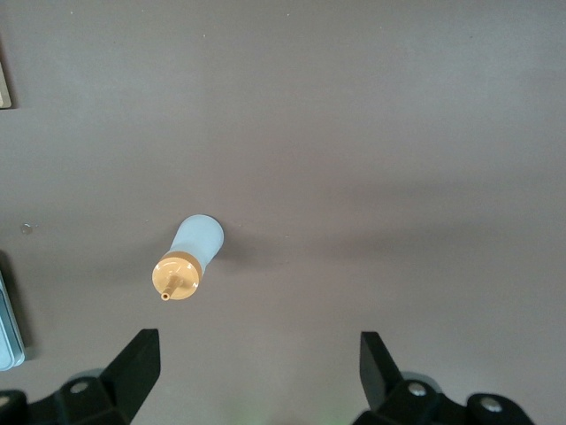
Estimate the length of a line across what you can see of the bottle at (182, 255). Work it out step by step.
Actual span: about 4.8 cm
Edges: (170, 248), (204, 269)
Span in pixels = sqrt((204 - 170)^2 + (269 - 248)^2) = 40 px
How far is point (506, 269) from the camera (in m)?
0.578
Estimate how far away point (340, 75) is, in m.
0.487
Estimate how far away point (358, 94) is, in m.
0.495
